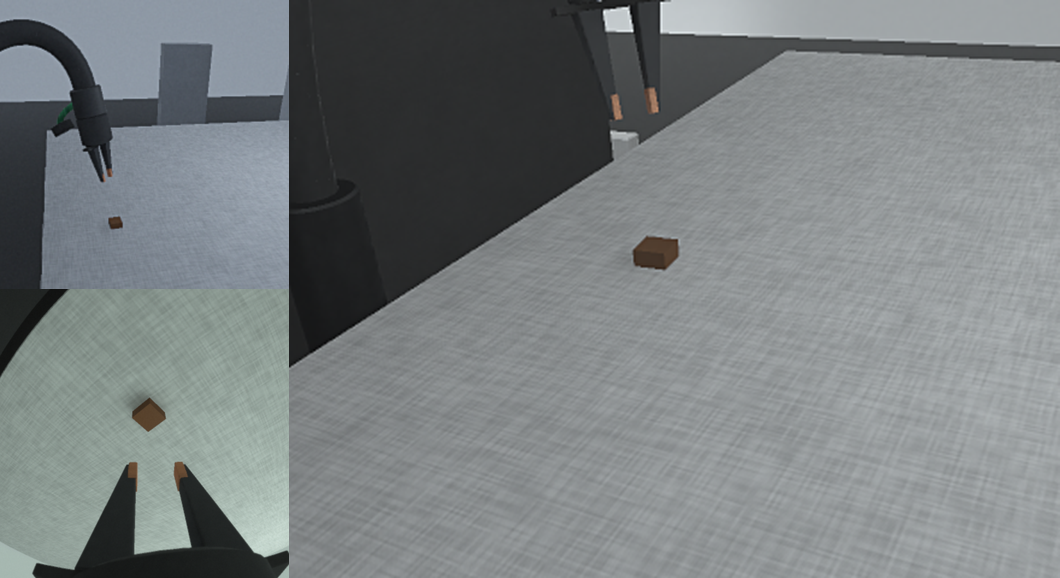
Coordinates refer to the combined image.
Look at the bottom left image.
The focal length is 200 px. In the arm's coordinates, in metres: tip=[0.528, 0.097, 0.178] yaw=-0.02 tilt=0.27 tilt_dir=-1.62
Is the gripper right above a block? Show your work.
Block: at (148, 415)
Spot straight below the gripper: (150, 393)
Error right in the image ≈ -0.003 m
Error up in the image ≈ -0.020 m
Image right, in the arm's axes = (cos(yaw), sin(yaw)) = (cos(-0.02), sin(-0.02)) = (1.000, -0.020)
Image up, in the arm's axes = (-sin(yaw), cos(yaw)) = (0.020, 1.000)
Move = error right · image right + error up · image up = -0.003 · (1.000, -0.020) + (-0.020) · (0.020, 1.000) = (-0.003, -0.020) m
New position = tip + move = (0.528, 0.097) + (-0.003, -0.020) = (0.525, 0.077) m
Length of the move = √((-0.003)² + (-0.020)²) = 0.02022 m
Lined up (within 0.02 m)? 0.02022 ≥ 0.02, so no
